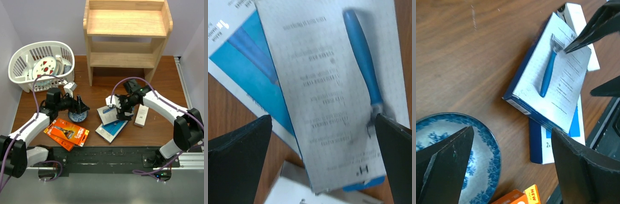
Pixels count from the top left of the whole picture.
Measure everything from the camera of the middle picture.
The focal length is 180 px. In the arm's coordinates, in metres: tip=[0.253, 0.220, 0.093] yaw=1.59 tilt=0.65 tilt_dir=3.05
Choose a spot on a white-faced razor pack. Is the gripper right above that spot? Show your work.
White-faced razor pack: at (330, 89)
Where the gripper would land: (321, 112)
Offset right in the image ≈ 0.007 m
Offset up in the image ≈ 0.022 m
Image right, in the arm's axes = (cos(yaw), sin(yaw)) = (cos(1.59), sin(1.59)) = (-0.019, 1.000)
Image up, in the arm's axes = (-sin(yaw), cos(yaw)) = (-1.000, -0.019)
Move = offset right * image right + offset up * image up = 0.007 * (-0.019, 1.000) + 0.022 * (-1.000, -0.019) = (-0.022, 0.007) m
Goal = tip + move = (0.253, 0.220) + (-0.022, 0.007) = (0.231, 0.227) m
Distance to move = sqrt((-0.022)^2 + 0.007^2) = 0.023 m
Lined up (within 0.02 m)? 0.023 >= 0.02, so no
